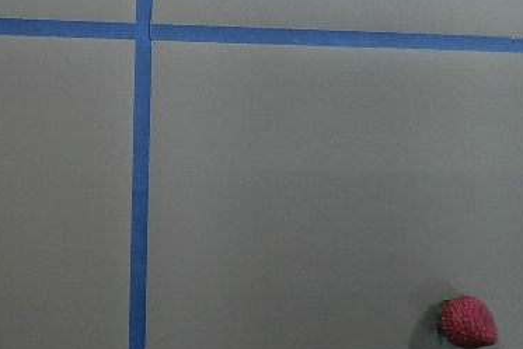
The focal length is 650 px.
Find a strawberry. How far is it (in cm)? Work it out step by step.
Pixel: (467, 324)
Edge pixels: (460, 296), (471, 348)
Size in pixels = √((471 - 460)² + (348 - 296)²) = 53 px
Actual size ≈ 3.0 cm
Depth = focal length · actual size / size in pixels = 650 · 3.0 / 53 = 36.8 cm
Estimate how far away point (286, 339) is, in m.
0.397
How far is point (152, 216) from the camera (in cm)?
39.0
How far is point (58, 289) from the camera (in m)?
0.384
